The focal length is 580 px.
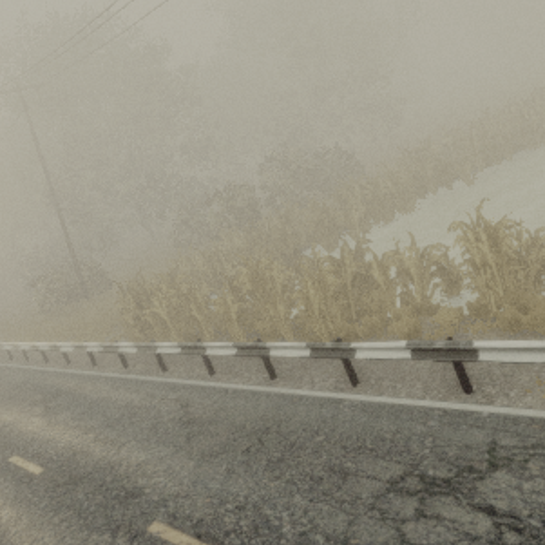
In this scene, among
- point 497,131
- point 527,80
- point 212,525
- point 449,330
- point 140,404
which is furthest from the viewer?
point 527,80

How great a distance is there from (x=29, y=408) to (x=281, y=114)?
31984 millimetres

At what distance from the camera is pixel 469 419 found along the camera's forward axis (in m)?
8.32

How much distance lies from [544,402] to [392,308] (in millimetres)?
4458

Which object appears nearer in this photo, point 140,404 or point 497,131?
point 140,404

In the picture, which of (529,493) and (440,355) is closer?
(529,493)

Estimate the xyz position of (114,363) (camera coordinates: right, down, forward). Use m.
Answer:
(-4.89, 2.74, 17.45)

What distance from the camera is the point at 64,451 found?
38.2 ft

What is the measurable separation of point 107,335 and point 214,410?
11.1 meters

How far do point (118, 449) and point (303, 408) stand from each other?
360cm

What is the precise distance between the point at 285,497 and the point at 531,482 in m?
2.77

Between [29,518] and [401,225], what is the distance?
16428 mm

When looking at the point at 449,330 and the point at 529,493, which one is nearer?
the point at 529,493

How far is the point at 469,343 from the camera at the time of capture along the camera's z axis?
8510mm

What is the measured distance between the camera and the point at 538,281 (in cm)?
1239

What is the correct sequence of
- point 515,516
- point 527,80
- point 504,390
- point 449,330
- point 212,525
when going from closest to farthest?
point 515,516 → point 212,525 → point 504,390 → point 449,330 → point 527,80

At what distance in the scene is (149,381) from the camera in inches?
560

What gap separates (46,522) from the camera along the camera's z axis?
9.23 metres

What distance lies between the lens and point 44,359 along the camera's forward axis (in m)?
20.6
